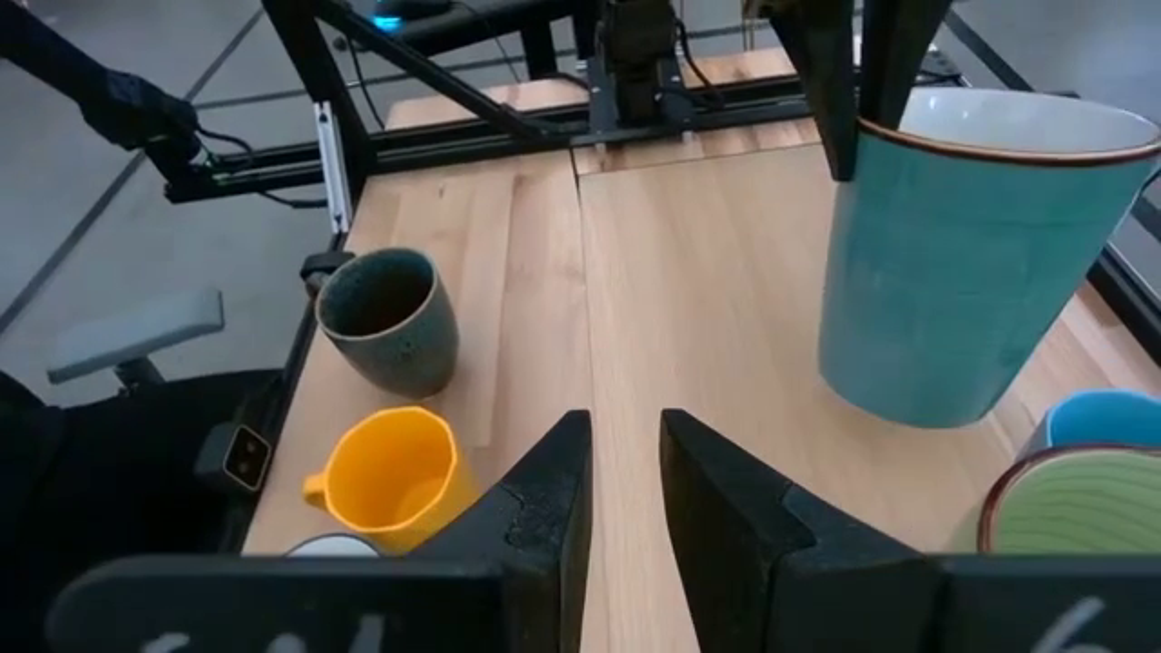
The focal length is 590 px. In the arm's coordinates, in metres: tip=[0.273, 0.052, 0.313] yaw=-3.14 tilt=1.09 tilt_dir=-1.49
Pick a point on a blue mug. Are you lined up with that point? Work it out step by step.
Blue mug: at (1102, 416)
Spot straight below the gripper: below the image
Gap right in the image ~ 0.276 m
Gap up in the image ~ 0.141 m
Image right, in the arm's axes = (cos(yaw), sin(yaw)) = (cos(-3.14), sin(-3.14)) = (-1.000, -0.002)
Image up, in the arm's axes = (-sin(yaw), cos(yaw)) = (0.002, -1.000)
Move = gap right * image right + gap up * image up = 0.276 * (-1.000, -0.002) + 0.141 * (0.002, -1.000) = (-0.276, -0.142) m
Goal = tip + move = (0.273, 0.052) + (-0.276, -0.142) = (-0.003, -0.090) m
Length of the move = sqrt((-0.276)**2 + (-0.142)**2) = 0.310 m
Lined up (within 0.02 m)? 0.310 >= 0.02, so no
